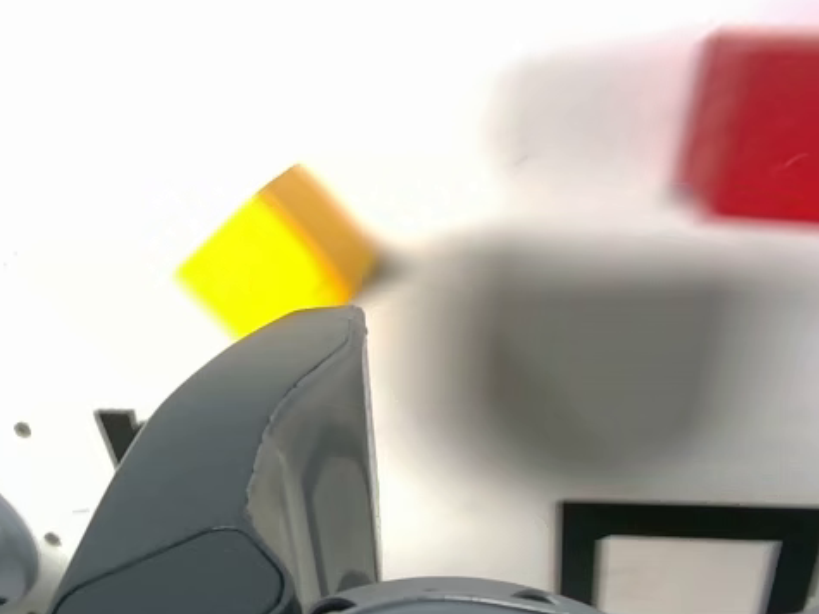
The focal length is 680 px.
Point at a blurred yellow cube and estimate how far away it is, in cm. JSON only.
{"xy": [273, 257], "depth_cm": 19.1}
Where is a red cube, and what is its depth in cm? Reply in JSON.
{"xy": [799, 125], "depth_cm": 14.8}
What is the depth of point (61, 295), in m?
0.263
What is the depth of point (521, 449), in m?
0.253
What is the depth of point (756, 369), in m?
0.220
